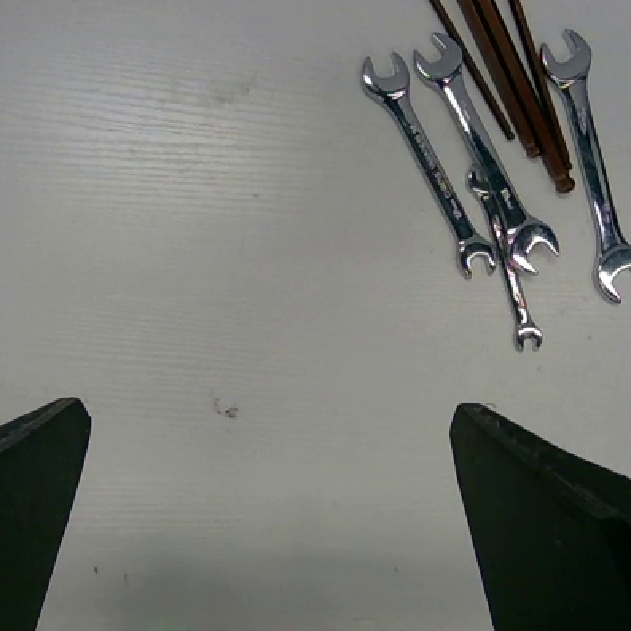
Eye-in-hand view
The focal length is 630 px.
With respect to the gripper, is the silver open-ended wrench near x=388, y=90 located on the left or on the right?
right
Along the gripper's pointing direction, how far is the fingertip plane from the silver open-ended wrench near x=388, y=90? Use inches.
10.7
